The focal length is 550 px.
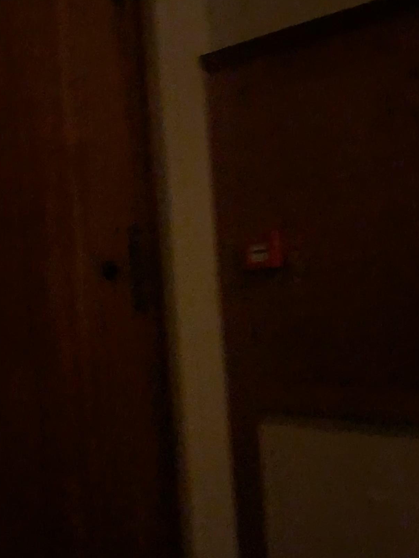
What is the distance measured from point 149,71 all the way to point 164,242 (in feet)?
2.02

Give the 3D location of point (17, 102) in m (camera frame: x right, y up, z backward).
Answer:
(-0.54, 0.49, -1.55)

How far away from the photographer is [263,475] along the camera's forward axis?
212 centimetres

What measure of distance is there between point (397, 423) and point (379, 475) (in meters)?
0.21

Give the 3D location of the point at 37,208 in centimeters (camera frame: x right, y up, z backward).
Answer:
(-50, 20, -160)

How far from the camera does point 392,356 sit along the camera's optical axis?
1818 mm

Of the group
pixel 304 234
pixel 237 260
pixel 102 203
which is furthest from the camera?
pixel 237 260

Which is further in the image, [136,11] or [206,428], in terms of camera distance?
[206,428]

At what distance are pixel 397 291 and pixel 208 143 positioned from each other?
914mm

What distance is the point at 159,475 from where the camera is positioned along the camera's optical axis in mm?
1988

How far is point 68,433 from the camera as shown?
1648 millimetres

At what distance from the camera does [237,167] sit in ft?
6.87

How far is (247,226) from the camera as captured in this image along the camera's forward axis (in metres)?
2.08

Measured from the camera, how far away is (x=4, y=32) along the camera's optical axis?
1.53 meters

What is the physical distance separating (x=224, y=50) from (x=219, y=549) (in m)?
1.94

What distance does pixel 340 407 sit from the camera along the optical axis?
6.32 feet

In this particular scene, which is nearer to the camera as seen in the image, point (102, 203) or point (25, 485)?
point (25, 485)

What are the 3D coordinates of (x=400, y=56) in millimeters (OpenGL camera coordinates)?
(612, 716, -1770)

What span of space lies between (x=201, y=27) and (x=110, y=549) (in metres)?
1.93

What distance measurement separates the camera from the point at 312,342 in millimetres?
1966

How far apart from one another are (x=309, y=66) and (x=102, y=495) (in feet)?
5.26

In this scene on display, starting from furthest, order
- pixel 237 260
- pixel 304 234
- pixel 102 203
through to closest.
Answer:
pixel 237 260
pixel 304 234
pixel 102 203

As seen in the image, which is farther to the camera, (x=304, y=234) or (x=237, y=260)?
(x=237, y=260)
